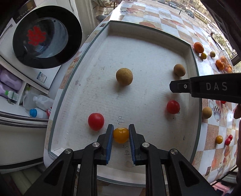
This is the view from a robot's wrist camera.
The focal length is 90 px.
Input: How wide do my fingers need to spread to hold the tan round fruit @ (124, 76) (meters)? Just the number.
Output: 0.025
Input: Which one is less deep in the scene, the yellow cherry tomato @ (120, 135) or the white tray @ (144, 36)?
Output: yellow cherry tomato
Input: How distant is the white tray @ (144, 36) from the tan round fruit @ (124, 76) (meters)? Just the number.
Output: 0.148
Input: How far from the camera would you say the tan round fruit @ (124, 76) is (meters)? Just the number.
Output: 0.128
